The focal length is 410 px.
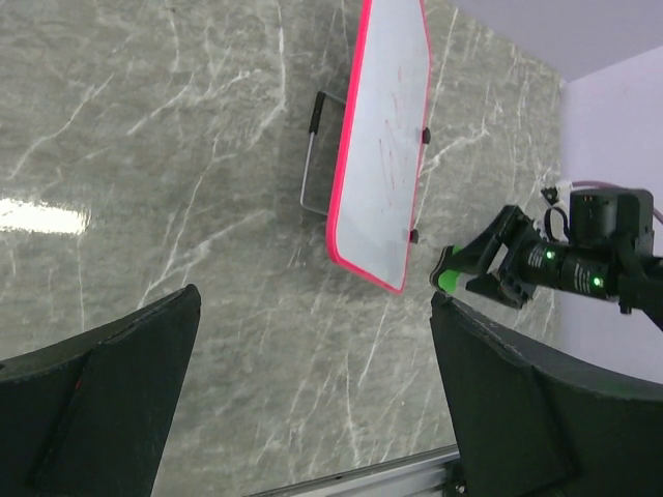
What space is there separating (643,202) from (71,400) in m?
0.487

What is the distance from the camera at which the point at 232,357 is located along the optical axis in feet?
1.418

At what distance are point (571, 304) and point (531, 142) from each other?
1.140 ft

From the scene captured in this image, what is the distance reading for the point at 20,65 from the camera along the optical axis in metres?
0.343

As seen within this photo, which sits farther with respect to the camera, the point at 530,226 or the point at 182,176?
the point at 530,226

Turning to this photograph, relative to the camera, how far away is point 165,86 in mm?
408

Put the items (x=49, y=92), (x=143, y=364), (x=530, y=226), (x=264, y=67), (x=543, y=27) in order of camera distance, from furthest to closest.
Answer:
1. (x=543, y=27)
2. (x=530, y=226)
3. (x=264, y=67)
4. (x=49, y=92)
5. (x=143, y=364)

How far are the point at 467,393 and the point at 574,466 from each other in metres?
0.045

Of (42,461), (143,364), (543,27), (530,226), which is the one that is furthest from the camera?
(543,27)

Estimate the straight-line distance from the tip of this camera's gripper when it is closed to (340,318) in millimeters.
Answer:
367

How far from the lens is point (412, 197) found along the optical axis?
1.760ft

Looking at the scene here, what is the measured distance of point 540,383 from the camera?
7.4cm

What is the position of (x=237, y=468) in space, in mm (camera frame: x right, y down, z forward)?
(-98, 232, 429)

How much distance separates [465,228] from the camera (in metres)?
0.652

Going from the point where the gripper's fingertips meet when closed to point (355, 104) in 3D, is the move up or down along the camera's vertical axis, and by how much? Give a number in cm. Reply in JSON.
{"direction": "up", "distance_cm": 12.7}

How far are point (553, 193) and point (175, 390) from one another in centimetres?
54.5

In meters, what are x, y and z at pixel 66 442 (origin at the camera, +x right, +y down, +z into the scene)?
(-0.050, 0.036, 0.076)

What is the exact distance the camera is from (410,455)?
1.848ft

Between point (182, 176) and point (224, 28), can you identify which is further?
point (224, 28)

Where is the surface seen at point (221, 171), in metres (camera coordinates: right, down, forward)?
(-0.117, -0.086, 0.436)

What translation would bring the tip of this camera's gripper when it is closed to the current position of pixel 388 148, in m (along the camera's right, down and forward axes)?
(0.065, -0.120, 0.255)

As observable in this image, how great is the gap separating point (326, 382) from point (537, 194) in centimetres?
55.8

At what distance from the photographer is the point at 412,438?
567 mm

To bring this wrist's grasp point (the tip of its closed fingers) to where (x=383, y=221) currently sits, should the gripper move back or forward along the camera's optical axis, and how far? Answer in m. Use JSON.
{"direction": "forward", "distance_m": 0.256}

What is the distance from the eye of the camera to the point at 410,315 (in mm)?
576

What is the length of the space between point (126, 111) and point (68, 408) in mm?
380
